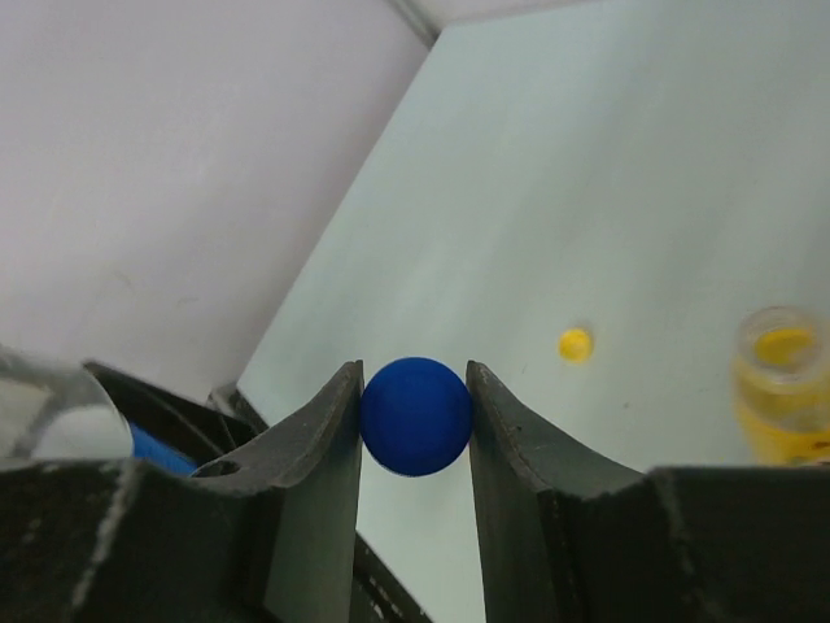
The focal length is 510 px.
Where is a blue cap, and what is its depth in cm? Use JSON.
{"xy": [416, 405], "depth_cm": 12.8}
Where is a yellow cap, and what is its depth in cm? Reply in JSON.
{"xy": [575, 343], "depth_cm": 45.8}
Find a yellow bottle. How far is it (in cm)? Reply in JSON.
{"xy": [782, 360], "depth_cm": 17.9}
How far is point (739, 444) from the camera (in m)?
0.352
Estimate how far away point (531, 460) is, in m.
0.078
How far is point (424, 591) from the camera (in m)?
0.465
